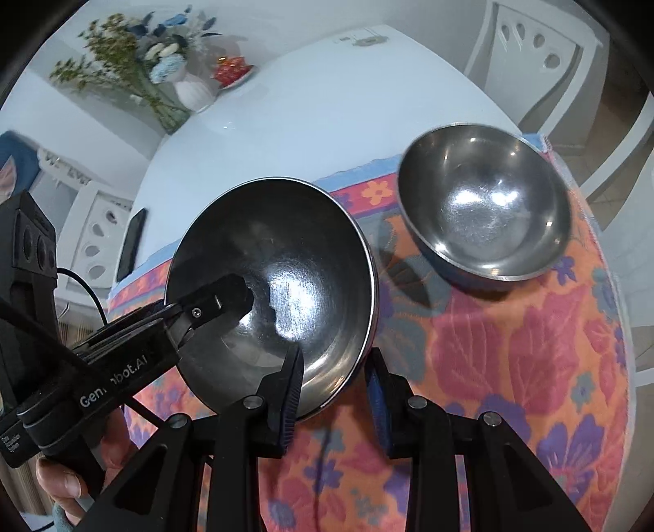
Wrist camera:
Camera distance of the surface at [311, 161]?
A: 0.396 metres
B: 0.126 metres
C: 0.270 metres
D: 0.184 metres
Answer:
C
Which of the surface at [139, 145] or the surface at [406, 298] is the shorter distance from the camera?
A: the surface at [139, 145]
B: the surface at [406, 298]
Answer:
B
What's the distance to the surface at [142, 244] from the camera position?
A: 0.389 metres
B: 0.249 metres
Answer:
A
